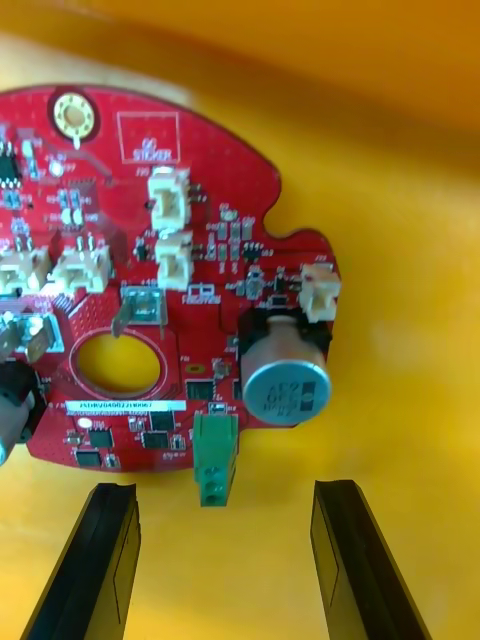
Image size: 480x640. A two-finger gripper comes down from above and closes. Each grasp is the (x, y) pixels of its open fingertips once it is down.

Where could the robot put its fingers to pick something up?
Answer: [[150, 364], [429, 326]]

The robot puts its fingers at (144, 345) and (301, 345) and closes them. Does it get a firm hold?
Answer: No

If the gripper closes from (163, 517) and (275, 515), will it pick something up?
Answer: No

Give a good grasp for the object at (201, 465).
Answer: [[151, 448], [281, 446]]

